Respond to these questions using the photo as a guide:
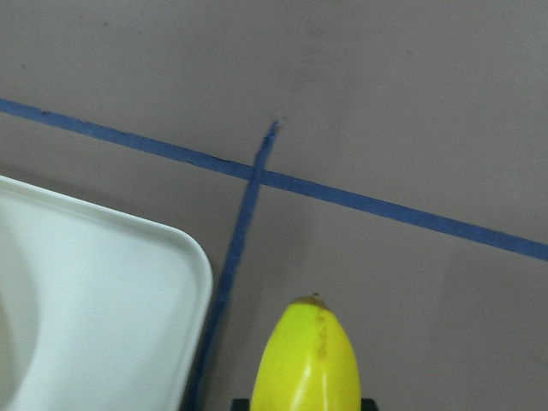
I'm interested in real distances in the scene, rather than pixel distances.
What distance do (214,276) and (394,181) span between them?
13.2 centimetres

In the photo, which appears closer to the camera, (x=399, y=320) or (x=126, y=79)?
(x=399, y=320)

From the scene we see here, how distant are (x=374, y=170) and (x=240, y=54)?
5.01 inches

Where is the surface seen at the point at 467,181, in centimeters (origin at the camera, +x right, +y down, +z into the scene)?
(12.3, -1.7, 25.5)

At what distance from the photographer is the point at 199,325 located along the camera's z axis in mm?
245

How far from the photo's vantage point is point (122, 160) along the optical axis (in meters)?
0.281

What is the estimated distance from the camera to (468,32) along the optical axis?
0.273 m

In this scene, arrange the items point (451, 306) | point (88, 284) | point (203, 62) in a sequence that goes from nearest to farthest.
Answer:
point (451, 306)
point (88, 284)
point (203, 62)

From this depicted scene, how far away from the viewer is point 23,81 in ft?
0.985

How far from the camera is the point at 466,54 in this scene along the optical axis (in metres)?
0.270

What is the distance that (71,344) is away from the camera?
25.7cm

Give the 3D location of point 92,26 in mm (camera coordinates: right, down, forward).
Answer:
(-139, -138, 303)

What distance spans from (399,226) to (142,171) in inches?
6.96

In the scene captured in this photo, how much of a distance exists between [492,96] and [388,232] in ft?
0.379

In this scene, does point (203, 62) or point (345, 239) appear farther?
point (203, 62)

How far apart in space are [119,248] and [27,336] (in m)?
0.083

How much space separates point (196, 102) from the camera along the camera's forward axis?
28.3cm

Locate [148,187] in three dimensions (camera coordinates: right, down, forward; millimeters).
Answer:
(-87, -14, 275)

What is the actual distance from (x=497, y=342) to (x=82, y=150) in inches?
11.80

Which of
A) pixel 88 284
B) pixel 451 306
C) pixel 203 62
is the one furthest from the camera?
pixel 203 62

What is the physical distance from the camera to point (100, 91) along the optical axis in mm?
292

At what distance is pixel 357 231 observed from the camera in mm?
256
